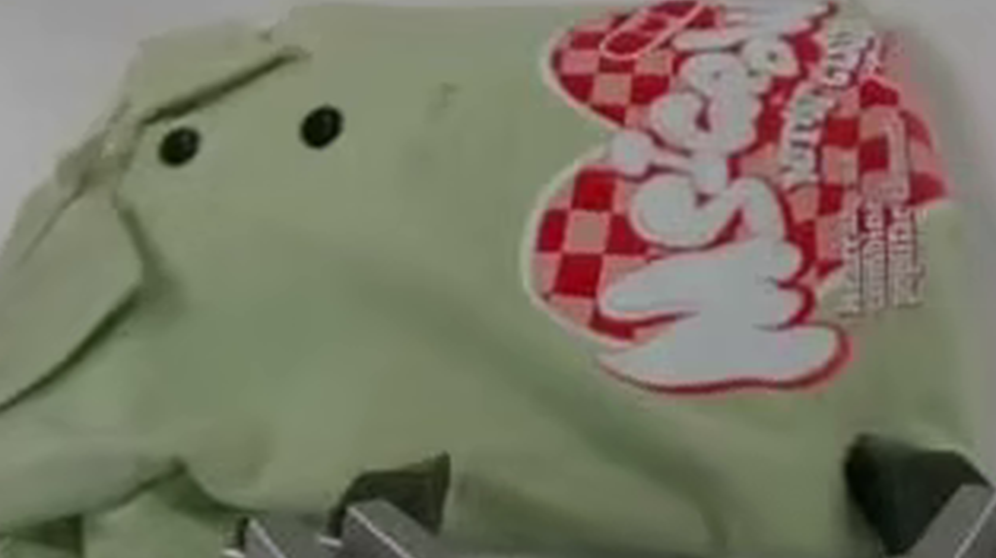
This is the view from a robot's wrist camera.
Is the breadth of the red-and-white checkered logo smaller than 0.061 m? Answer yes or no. no
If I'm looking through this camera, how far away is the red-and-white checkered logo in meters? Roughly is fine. 0.27
